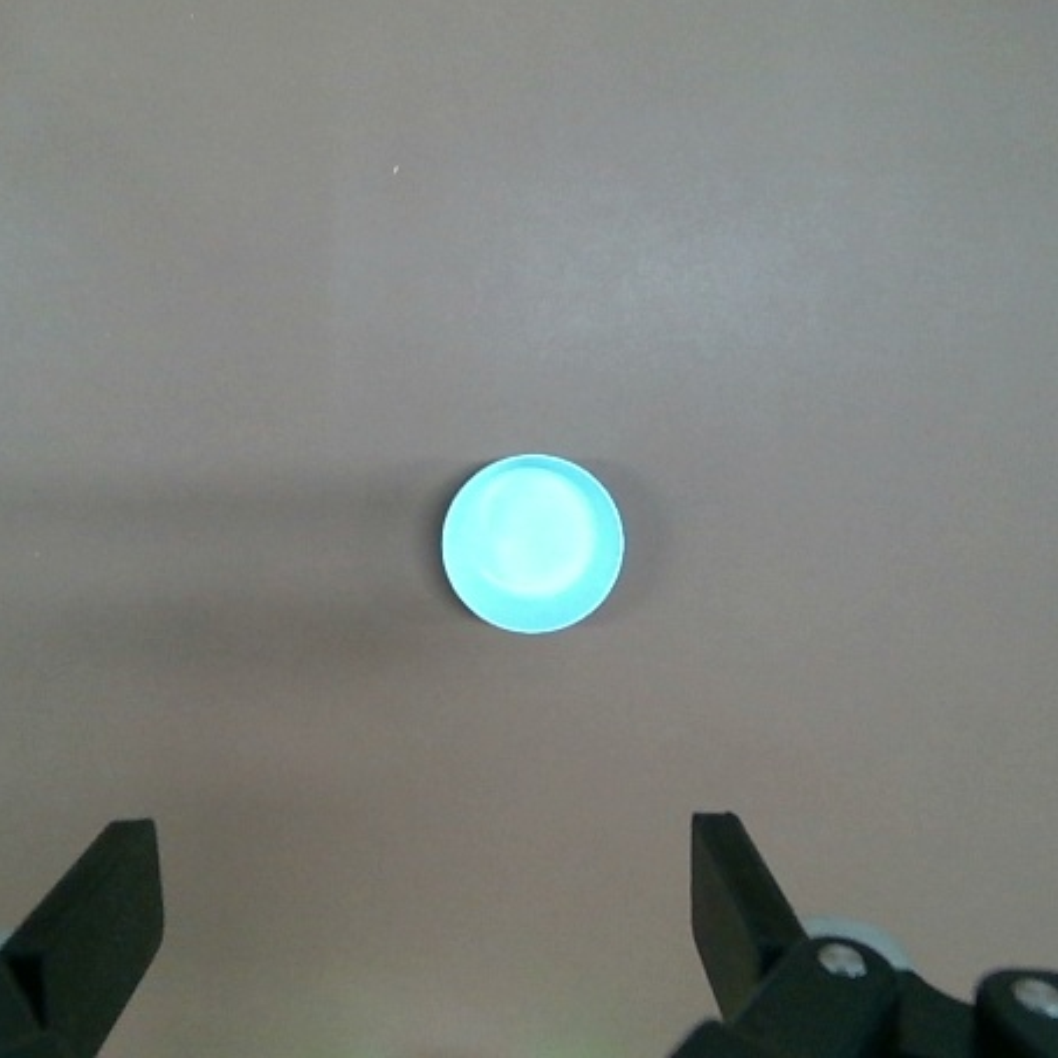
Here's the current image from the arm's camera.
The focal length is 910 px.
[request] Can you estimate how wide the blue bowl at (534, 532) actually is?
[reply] It measures about 12.2 centimetres.
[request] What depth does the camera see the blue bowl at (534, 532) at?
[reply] It's roughly 63.1 centimetres from the lens.
